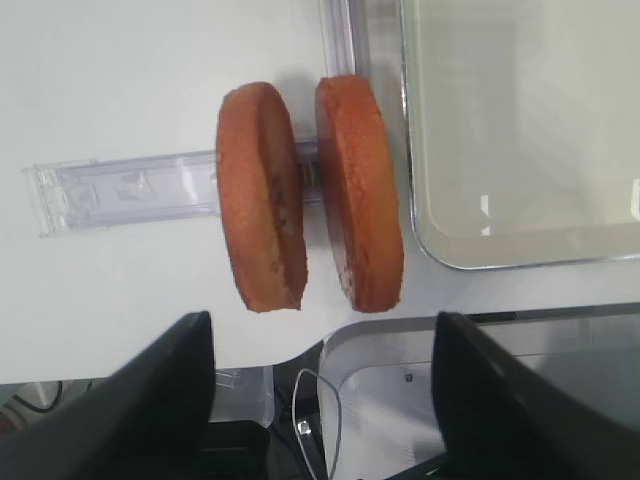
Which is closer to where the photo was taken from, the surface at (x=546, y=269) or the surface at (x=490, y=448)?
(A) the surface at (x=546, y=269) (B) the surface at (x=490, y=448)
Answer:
(B) the surface at (x=490, y=448)
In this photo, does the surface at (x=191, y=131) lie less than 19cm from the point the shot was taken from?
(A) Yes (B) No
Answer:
(B) No
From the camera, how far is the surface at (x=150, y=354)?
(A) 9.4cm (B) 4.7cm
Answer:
(A) 9.4cm
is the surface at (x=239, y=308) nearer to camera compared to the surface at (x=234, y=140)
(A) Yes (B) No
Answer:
(B) No
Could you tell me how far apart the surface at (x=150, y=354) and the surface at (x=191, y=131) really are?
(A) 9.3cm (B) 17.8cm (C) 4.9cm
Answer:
(B) 17.8cm
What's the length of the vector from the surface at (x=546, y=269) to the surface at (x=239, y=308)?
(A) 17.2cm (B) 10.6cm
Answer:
(A) 17.2cm
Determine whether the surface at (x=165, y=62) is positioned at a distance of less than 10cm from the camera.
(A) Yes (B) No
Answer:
(B) No
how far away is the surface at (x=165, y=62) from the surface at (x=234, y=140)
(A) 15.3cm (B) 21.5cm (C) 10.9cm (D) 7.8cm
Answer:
(C) 10.9cm
